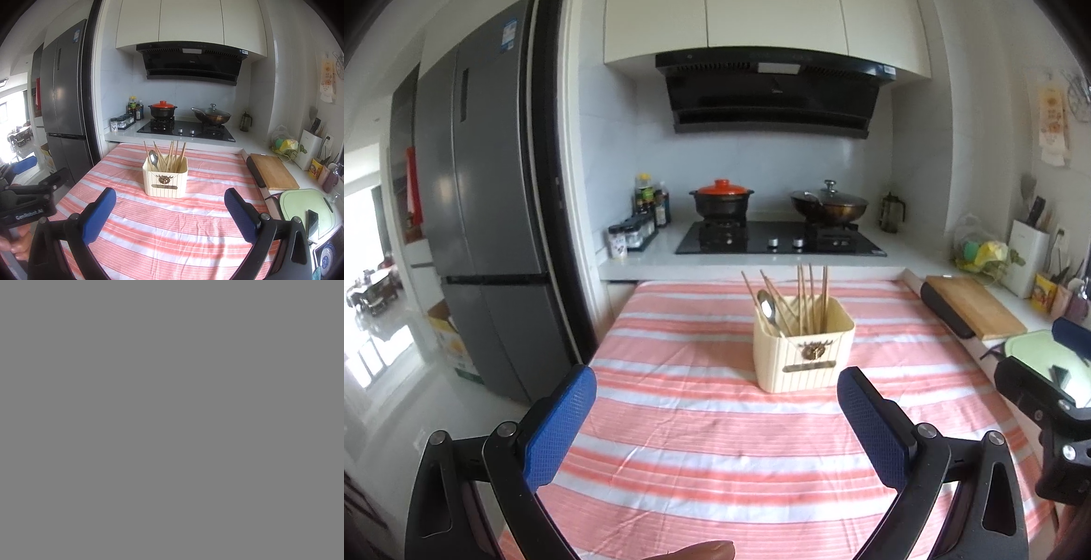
measured depth of the metal spoon seen at (154, 158): 54 centimetres
measured depth of the wooden cutting board seen at (272, 171): 51 centimetres
measured depth of the surface at (194, 197): 49 centimetres
measured depth of the surface at (208, 151): 84 centimetres
measured depth of the surface at (174, 63): 100 centimetres
